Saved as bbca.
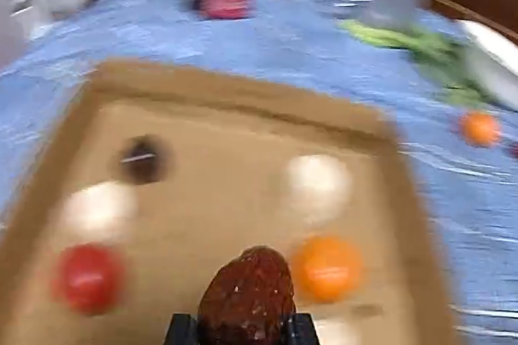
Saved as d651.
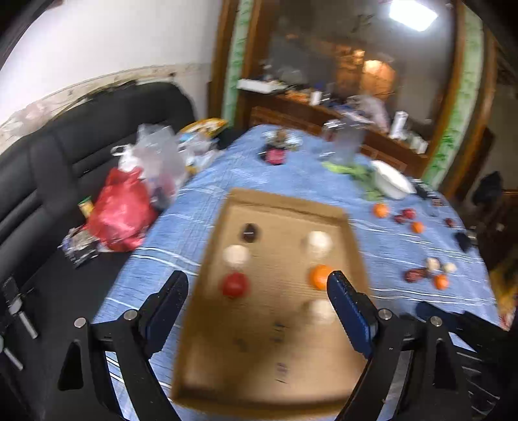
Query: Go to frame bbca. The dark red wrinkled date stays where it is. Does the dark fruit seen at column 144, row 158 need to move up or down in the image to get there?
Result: down
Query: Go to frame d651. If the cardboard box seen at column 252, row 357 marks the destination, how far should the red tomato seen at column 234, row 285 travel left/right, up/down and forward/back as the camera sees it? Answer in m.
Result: right 0.019, down 0.071, back 0.035
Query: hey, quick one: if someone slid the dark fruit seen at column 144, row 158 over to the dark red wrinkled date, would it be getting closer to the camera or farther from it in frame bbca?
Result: closer
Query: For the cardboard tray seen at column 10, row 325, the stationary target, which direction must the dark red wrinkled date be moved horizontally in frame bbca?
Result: left
